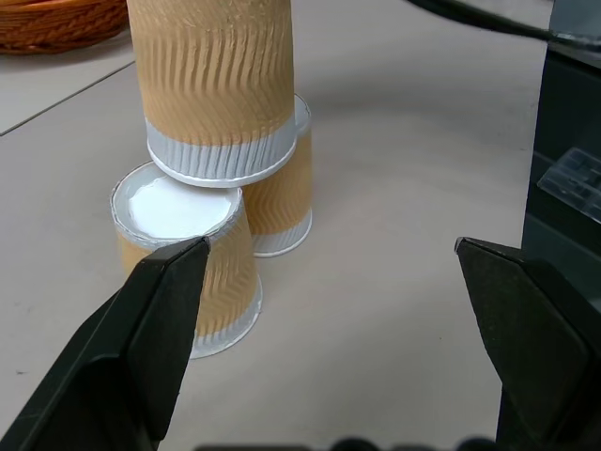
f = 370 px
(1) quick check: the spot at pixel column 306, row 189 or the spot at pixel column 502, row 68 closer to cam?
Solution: the spot at pixel column 306, row 189
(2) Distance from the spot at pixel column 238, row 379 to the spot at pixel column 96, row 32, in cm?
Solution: ~37.1 cm
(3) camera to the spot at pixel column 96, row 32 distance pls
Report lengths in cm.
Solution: ~36.6 cm
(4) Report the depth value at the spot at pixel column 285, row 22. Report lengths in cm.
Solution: ~13.6 cm
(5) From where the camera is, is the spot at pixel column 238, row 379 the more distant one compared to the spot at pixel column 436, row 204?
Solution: no
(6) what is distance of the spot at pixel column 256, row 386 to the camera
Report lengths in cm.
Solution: ~17.9 cm
